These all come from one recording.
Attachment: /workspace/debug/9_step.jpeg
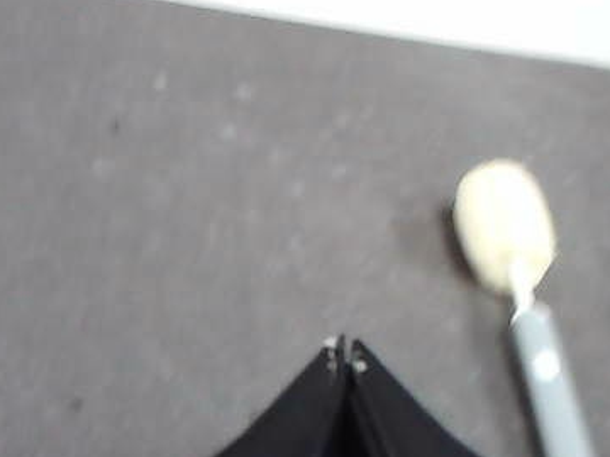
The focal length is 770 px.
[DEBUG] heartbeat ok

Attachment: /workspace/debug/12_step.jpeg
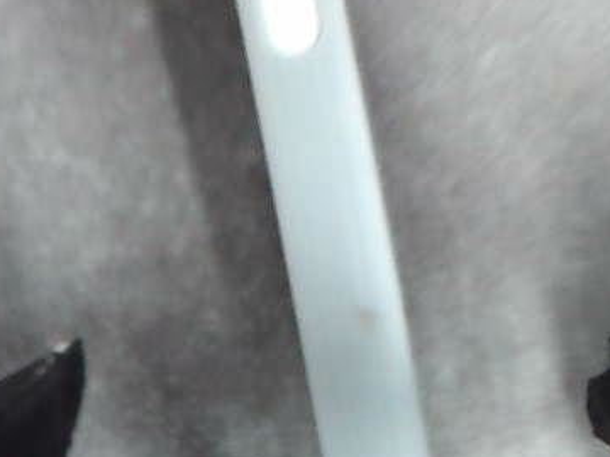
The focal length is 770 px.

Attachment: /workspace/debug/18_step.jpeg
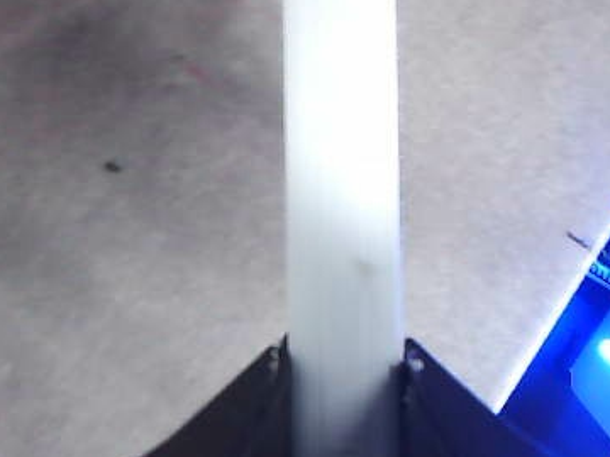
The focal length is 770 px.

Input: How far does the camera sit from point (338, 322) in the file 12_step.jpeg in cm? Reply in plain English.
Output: Around 13.4 cm.
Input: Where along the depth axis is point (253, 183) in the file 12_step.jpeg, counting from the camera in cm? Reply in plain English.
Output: Looks like 15.2 cm.
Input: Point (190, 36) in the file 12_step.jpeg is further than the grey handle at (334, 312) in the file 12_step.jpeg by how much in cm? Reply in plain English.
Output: About 2.1 cm further away.
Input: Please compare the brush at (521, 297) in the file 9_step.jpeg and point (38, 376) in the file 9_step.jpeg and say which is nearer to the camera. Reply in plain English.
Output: Point (38, 376) in the file 9_step.jpeg is closest.
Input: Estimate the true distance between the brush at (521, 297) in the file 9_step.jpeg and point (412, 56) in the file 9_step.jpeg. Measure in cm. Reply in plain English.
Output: It's about 39.9 cm.
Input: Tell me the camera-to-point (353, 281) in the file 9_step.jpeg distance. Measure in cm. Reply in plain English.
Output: Roughly 42.8 cm.
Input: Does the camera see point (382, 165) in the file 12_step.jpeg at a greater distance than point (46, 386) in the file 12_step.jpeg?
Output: yes
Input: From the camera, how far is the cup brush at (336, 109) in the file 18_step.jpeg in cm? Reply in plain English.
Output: It's roughly 11.2 cm from the lens.
